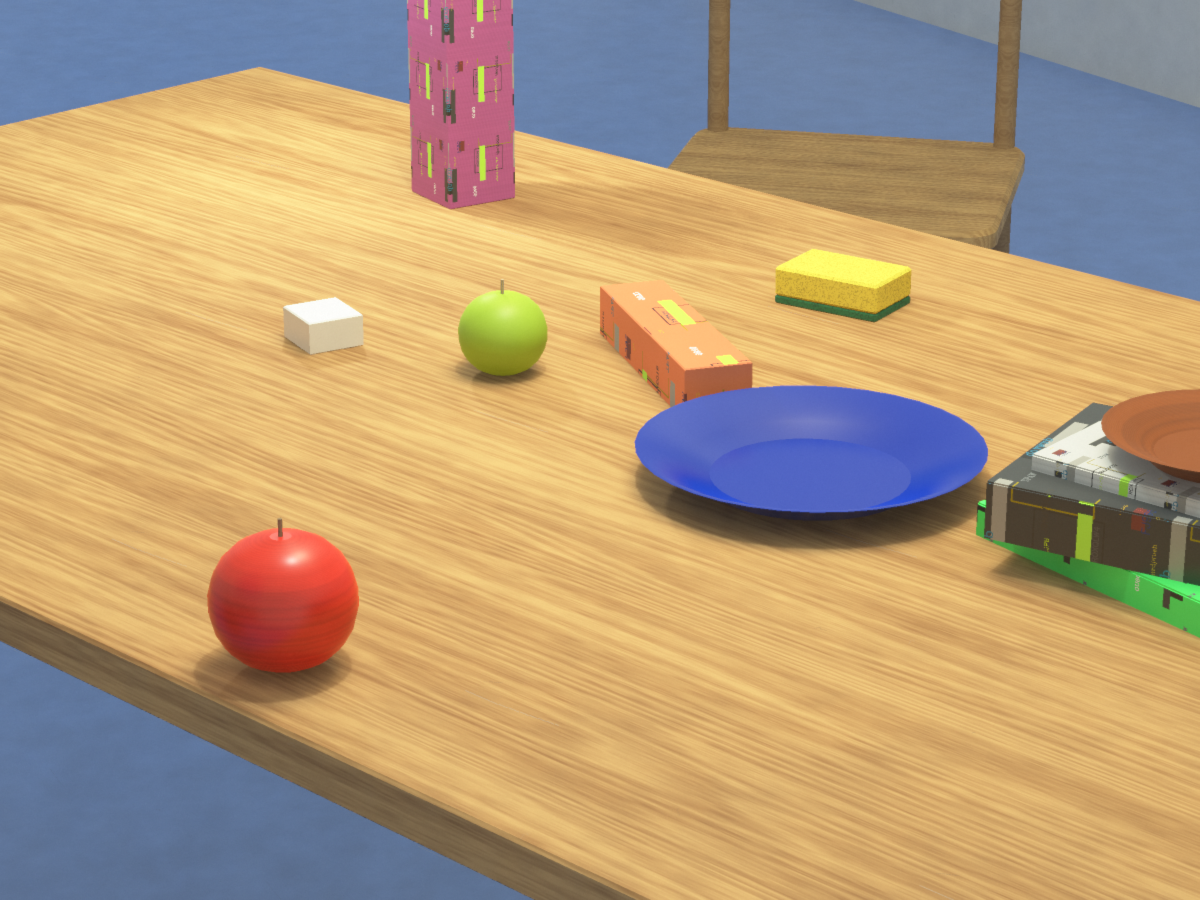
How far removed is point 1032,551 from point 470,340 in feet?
1.517

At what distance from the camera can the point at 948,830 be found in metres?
1.414

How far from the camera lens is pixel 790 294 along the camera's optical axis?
2.161 meters

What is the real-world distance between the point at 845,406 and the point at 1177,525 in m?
0.337

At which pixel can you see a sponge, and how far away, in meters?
(843,285), 2.133 meters

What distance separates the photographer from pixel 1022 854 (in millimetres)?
1392

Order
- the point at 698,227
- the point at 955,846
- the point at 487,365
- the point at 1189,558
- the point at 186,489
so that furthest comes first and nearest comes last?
the point at 698,227
the point at 487,365
the point at 186,489
the point at 1189,558
the point at 955,846

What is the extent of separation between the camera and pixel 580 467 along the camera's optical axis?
6.106ft

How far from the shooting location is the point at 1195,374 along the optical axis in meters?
2.024

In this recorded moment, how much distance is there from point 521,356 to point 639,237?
0.356 meters

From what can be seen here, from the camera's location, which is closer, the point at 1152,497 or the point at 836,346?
the point at 1152,497

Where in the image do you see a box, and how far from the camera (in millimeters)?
(670, 342), 1975 millimeters

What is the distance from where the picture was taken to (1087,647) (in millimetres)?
1608

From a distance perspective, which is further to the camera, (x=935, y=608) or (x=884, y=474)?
(x=884, y=474)

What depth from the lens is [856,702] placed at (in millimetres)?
1545

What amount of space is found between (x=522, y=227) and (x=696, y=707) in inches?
34.62

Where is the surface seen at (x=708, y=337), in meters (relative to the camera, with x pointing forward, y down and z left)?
(1.984, -0.076, -0.074)

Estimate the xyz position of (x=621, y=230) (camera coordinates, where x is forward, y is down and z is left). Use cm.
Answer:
(234.5, -17.6, -1.7)

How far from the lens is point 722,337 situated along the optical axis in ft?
6.511
